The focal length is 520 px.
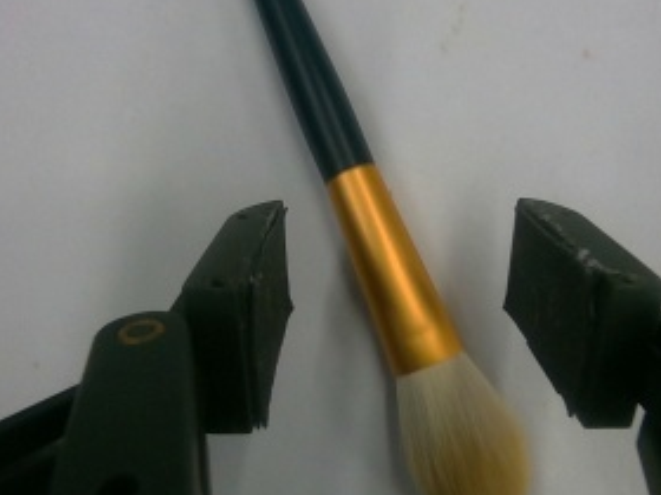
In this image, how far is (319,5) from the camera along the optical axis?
0.131 meters

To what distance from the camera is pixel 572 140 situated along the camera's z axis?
0.400 feet

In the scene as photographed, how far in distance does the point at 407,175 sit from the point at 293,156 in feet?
0.091

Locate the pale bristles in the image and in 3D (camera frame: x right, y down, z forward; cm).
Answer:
(461, 453), at (2.6, 4.2, 10.1)

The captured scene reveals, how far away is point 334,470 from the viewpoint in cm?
11.4

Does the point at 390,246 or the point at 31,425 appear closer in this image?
the point at 31,425

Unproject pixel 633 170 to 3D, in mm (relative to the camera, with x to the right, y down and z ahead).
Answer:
(74, -19, 120)

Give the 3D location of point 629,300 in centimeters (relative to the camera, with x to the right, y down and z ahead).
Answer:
(4.1, 0.7, 6.7)

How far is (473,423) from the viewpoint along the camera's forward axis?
0.102 m

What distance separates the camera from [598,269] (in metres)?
0.070

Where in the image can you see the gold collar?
(390, 267)

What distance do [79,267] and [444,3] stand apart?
0.363 feet

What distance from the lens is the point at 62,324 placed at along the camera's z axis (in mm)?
123

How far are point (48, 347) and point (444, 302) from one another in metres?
0.093

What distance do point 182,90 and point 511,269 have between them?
3.53 inches

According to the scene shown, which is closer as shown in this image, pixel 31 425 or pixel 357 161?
pixel 31 425

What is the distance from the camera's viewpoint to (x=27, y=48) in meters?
0.134

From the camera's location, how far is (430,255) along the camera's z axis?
0.120 meters
